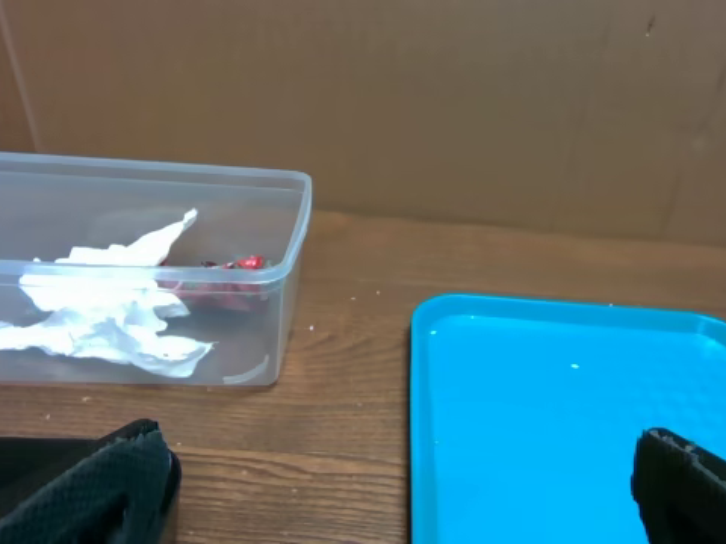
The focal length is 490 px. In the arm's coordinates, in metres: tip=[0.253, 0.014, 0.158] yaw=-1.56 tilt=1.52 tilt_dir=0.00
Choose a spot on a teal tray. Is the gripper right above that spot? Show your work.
Teal tray: at (546, 378)
Spot straight below the gripper: below the picture
Offset right in the picture ≈ 0.126 m
Offset up in the picture ≈ 0.220 m
Picture right, in the arm's axes = (cos(yaw), sin(yaw)) = (cos(-1.56), sin(-1.56)) = (0.011, -1.000)
Picture up, in the arm's axes = (-sin(yaw), cos(yaw)) = (1.000, 0.011)
Move = offset right × picture right + offset up × picture up = 0.126 × (0.011, -1.000) + 0.220 × (1.000, 0.011) = (0.221, -0.124) m
New position = tip + move = (0.253, 0.014) + (0.221, -0.124) = (0.474, -0.110) m
Length of the move = √(0.221² + (-0.124)²) = 0.253 m
Lined up (within 0.02 m)? 0.253 ≥ 0.02, so no
